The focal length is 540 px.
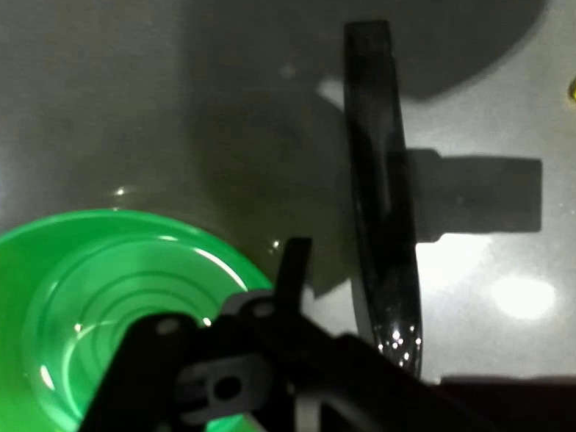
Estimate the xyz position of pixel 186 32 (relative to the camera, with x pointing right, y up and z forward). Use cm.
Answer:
(-3.6, 6.6, 19.8)

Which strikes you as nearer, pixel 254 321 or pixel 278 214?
pixel 254 321

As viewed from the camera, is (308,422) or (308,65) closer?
(308,422)

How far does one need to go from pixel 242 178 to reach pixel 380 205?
0.05 meters

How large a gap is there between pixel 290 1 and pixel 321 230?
8.6 centimetres

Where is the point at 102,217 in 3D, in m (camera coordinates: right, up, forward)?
(-0.057, 0.000, 0.177)

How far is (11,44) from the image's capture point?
20.2 centimetres

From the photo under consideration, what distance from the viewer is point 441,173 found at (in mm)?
204

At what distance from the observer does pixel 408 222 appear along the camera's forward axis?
196 millimetres

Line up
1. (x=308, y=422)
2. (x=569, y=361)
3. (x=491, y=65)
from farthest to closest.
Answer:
(x=569, y=361)
(x=491, y=65)
(x=308, y=422)

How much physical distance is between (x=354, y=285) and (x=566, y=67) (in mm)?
118

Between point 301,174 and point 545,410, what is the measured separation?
0.445 ft

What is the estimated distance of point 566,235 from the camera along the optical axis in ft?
0.68

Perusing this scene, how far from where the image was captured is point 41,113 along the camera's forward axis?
0.676 ft

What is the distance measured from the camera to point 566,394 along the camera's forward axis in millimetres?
89

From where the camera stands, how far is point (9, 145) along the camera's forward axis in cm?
20.9

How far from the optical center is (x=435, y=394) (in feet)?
0.27

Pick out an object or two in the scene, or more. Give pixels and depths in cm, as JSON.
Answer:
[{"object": "tabletop", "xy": [110, 101], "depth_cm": 20.4}, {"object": "black handle", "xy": [380, 181], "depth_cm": 19.5}]
